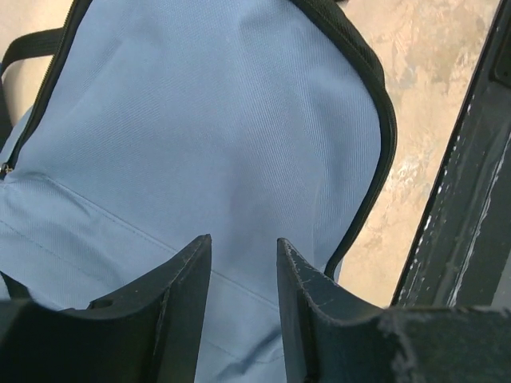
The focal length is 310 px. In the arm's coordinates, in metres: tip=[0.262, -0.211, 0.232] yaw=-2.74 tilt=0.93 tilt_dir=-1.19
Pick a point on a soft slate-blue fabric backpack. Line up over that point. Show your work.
Soft slate-blue fabric backpack: at (235, 121)
Spot straight below the gripper: (244, 238)
Error right in the image ≈ -0.006 m
Error up in the image ≈ 0.068 m
Image right, in the arm's axes = (cos(yaw), sin(yaw)) = (cos(-2.74), sin(-2.74)) = (-0.920, -0.391)
Image up, in the arm's axes = (-sin(yaw), cos(yaw)) = (0.391, -0.920)
Move = error right · image right + error up · image up = -0.006 · (-0.920, -0.391) + 0.068 · (0.391, -0.920) = (0.032, -0.060) m
New position = tip + move = (0.262, -0.211) + (0.032, -0.060) = (0.294, -0.271) m
Distance to move = √(0.032² + (-0.060)²) = 0.068 m
Lined up to begin with (within 0.02 m)? 0.068 ≥ 0.02, so no
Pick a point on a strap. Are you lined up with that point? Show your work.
Strap: at (37, 44)
Spot straight below the gripper: (244, 238)
Error right in the image ≈ -0.239 m
Error up in the image ≈ 0.211 m
Image right, in the arm's axes = (cos(yaw), sin(yaw)) = (cos(-2.74), sin(-2.74)) = (-0.920, -0.391)
Image up, in the arm's axes = (-sin(yaw), cos(yaw)) = (0.391, -0.920)
Move = error right · image right + error up · image up = -0.239 · (-0.920, -0.391) + 0.211 · (0.391, -0.920) = (0.302, -0.101) m
New position = tip + move = (0.262, -0.211) + (0.302, -0.101) = (0.564, -0.312) m
Distance to move = √(0.302² + (-0.101)²) = 0.318 m
Lined up (within 0.02 m)? 0.318 ≥ 0.02, so no
